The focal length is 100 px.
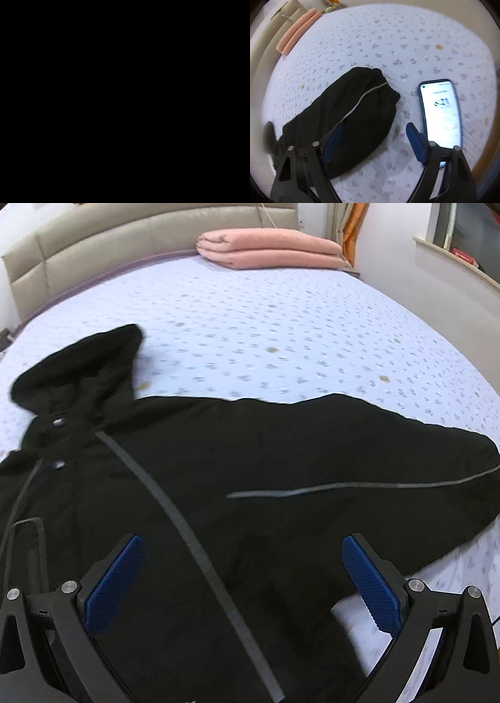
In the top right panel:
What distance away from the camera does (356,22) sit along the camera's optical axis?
0.302 m

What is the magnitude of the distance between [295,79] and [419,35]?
1.704ft

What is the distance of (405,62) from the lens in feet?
0.614

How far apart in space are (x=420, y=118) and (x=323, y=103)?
7.76 inches

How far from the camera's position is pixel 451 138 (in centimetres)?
11.7

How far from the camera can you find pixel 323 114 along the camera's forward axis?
0.185m

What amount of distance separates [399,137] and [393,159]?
4.3 centimetres

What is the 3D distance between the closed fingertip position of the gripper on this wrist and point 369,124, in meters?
0.024

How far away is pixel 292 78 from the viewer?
0.350 metres

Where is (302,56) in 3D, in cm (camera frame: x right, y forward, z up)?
(-38.8, 37.7, 24.0)

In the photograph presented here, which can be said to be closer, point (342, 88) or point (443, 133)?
point (443, 133)

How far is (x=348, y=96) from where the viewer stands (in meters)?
0.170

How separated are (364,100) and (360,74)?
0.049 meters

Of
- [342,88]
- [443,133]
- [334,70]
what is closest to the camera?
[443,133]

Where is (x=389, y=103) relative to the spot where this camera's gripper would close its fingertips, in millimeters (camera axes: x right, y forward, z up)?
(26, 27, 31)

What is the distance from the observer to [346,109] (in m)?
0.165

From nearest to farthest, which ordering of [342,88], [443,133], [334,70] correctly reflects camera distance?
[443,133] < [342,88] < [334,70]

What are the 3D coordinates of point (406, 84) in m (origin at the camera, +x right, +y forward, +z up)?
(0.064, 0.175, 0.032)

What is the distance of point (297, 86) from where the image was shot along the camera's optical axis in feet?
1.005

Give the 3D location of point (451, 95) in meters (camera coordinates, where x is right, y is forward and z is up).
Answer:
(0.145, 0.135, 0.010)

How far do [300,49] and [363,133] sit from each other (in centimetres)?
72.8

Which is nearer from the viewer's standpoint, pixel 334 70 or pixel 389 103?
pixel 389 103

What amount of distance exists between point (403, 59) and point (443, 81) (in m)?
0.100

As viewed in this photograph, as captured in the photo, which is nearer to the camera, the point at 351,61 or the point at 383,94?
the point at 383,94

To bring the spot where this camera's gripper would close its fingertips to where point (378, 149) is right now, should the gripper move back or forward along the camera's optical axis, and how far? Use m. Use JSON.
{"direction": "forward", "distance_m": 0.031}

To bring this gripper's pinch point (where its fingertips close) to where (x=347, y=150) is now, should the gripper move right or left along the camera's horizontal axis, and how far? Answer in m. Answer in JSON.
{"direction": "left", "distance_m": 0.046}

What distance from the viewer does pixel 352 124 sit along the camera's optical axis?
15.3 cm
